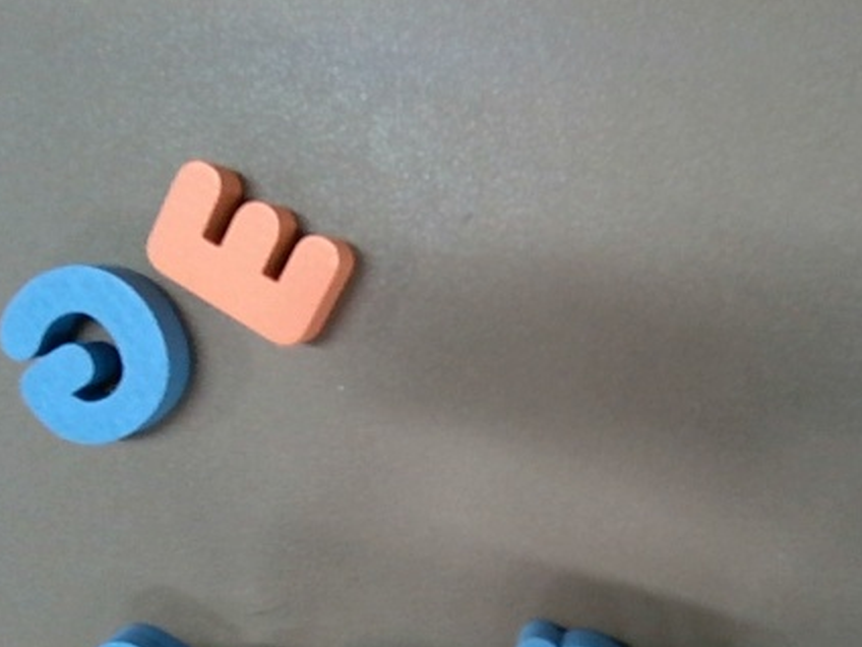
The longest measurement of the orange letter at (x=277, y=285) is around 3.4 cm.
A grasp on the blue curled letter at (x=92, y=391) requires a jaw opening of about 3.2 cm.
The image puts the orange letter at (x=277, y=285) at a depth of 13.2 cm.
The orange letter at (x=277, y=285) has a width of 2.0 cm.
The depth of the blue curled letter at (x=92, y=391) is 14.6 cm.
